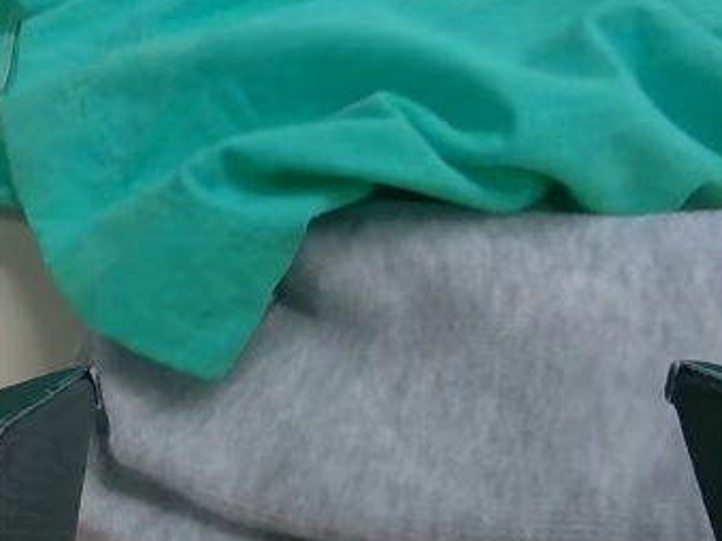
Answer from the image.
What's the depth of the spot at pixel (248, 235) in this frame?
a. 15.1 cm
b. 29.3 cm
a. 15.1 cm

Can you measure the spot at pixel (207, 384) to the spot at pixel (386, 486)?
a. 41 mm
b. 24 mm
a. 41 mm

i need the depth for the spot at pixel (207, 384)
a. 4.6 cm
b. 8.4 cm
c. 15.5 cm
c. 15.5 cm

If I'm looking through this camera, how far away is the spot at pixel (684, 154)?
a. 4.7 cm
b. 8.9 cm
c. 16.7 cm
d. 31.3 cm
c. 16.7 cm

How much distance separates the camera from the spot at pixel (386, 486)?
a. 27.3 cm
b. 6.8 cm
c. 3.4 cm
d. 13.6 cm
d. 13.6 cm

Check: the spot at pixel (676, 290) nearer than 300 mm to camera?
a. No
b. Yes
b. Yes

